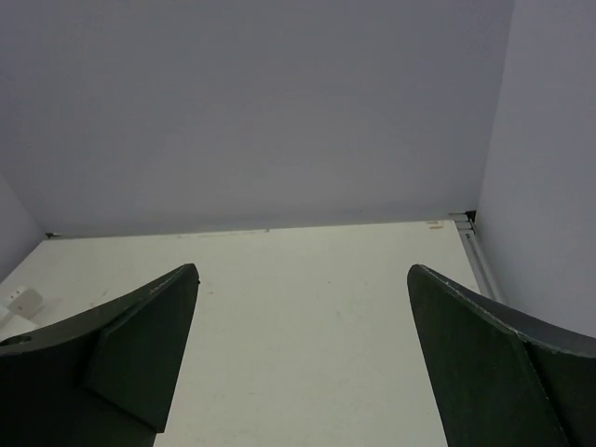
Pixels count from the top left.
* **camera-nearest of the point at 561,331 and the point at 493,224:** point at 561,331
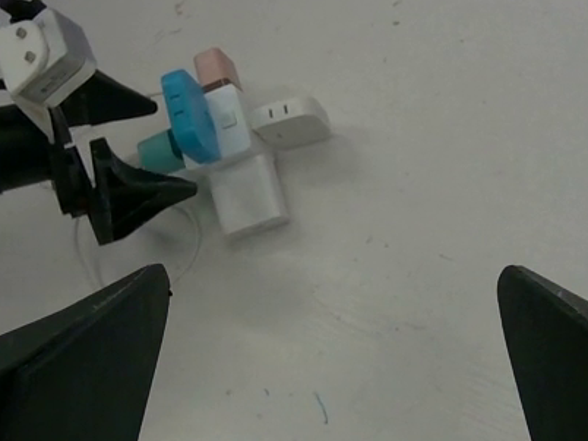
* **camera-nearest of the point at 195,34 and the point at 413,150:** point at 413,150
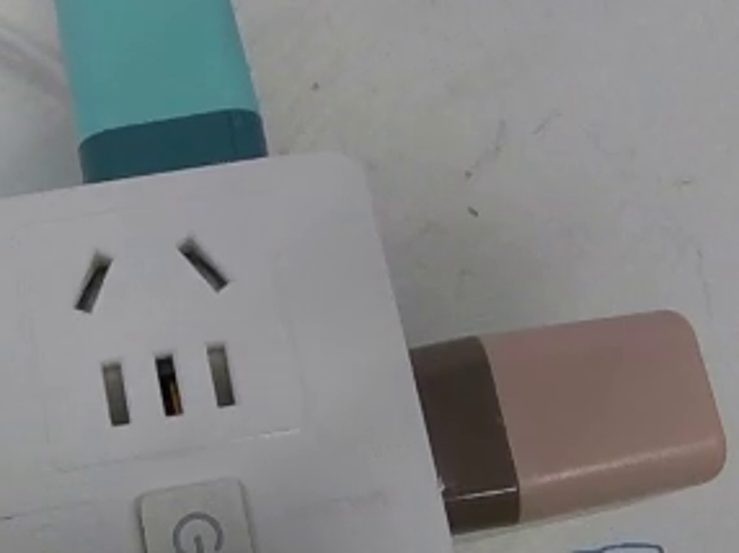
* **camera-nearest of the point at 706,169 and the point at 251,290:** point at 251,290
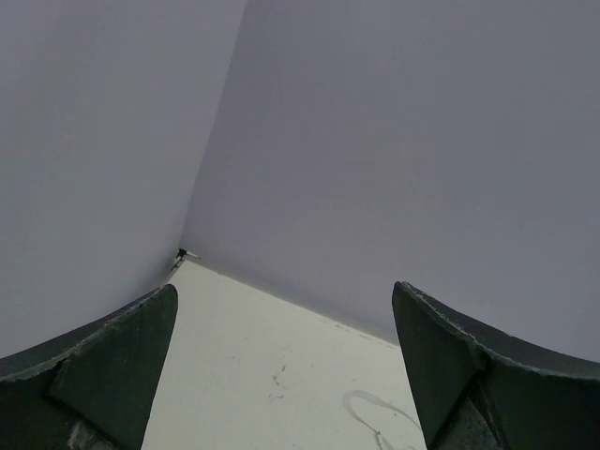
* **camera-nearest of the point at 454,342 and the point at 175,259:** point at 454,342
